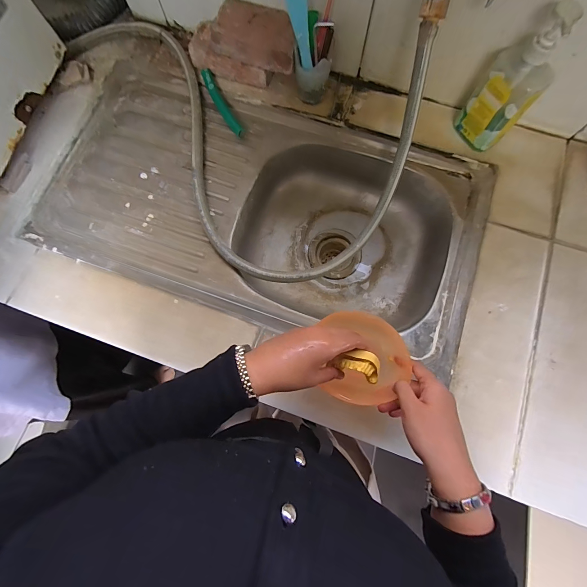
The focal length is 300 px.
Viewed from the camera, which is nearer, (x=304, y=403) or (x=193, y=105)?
(x=304, y=403)

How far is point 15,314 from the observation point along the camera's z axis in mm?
610

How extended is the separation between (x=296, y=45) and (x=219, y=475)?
591 millimetres

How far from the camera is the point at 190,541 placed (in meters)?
0.164

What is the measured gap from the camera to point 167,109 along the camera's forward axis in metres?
0.563

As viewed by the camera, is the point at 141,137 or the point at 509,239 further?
the point at 141,137

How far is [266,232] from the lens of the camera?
620 mm

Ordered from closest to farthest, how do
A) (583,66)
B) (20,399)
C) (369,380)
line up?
(369,380), (583,66), (20,399)

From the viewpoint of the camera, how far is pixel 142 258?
19.22 inches

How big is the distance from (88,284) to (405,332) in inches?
19.80

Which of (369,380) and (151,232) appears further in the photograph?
(151,232)

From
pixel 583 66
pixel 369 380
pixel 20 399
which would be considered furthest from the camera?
pixel 20 399

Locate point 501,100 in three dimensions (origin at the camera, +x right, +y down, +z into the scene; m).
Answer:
(0.306, -0.285, 0.439)

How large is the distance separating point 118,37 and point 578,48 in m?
0.771

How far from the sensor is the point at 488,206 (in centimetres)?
50.2

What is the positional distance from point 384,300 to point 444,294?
0.123 meters

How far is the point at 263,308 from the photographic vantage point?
0.470m

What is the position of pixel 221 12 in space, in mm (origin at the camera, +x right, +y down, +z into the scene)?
(-121, -474, 504)

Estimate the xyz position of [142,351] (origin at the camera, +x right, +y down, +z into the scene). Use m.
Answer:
(-0.221, 0.085, 0.436)

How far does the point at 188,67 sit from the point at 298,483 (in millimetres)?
693

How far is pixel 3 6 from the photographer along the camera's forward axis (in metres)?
0.434

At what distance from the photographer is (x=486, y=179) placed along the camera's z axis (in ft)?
1.694

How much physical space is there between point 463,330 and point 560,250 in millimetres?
214
